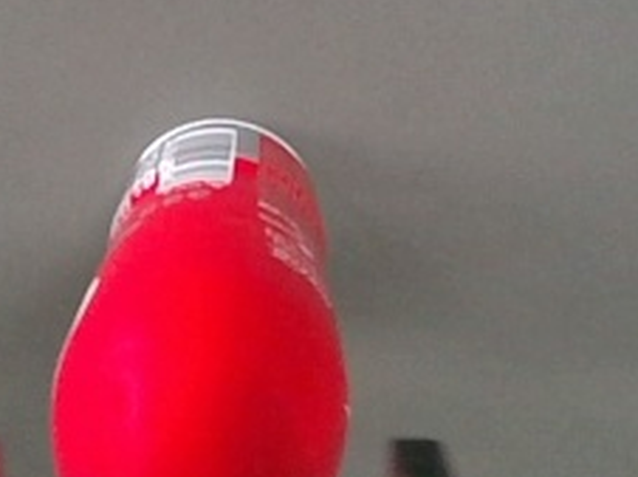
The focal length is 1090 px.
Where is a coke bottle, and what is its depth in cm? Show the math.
Pixel: (193, 368)
Endpoints: (56, 452), (341, 460)
Apparent size = √((341 − 56)² + (460 − 452)²) = 285 px
Real size ≈ 4.3 cm
Depth = focal length × real size / apparent size = 1090 × 4.3 / 285 = 16.4 cm
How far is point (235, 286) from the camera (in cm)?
17.8
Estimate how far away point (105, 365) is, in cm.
16.4
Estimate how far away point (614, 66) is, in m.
0.289
